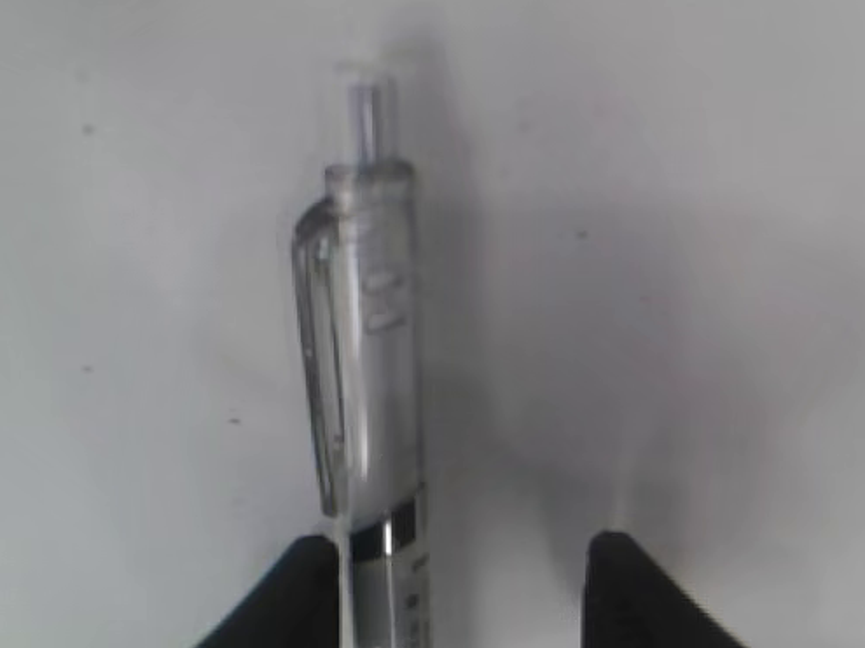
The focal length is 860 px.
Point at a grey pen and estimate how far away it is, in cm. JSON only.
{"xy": [357, 240], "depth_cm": 10.4}
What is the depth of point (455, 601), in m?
0.13
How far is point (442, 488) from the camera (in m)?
0.12
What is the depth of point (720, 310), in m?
0.11
